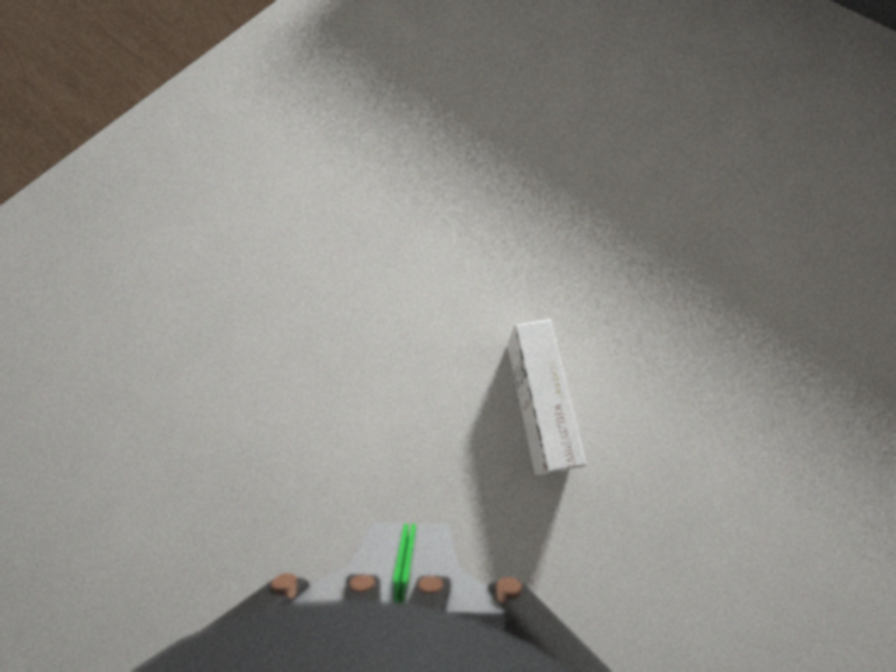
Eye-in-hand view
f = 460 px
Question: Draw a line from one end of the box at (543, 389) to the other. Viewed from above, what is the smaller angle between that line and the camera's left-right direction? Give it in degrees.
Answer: 81 deg

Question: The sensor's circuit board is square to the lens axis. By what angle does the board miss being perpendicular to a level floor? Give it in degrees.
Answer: 71 deg

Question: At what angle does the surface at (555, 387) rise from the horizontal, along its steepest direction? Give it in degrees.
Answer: 0 deg

